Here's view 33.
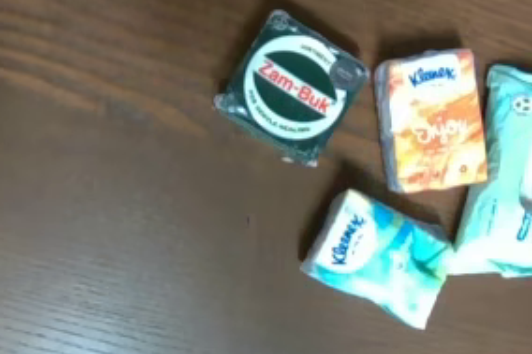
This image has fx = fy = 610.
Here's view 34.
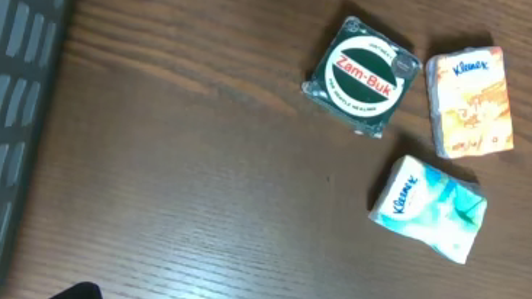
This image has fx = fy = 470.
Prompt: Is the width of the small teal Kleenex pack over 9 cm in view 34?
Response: no

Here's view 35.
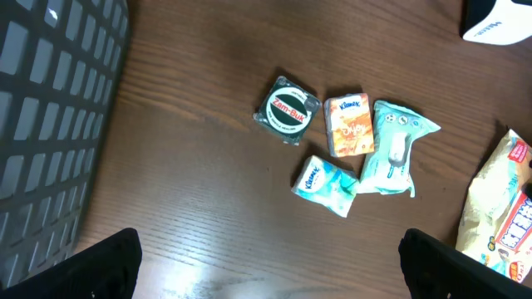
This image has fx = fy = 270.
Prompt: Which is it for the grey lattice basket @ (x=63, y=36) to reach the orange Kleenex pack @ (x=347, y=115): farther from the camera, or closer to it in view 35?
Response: farther

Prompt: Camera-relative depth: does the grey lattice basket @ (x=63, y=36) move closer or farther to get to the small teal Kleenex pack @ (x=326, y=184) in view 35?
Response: farther

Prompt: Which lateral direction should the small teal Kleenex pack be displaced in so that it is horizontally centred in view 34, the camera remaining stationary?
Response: left

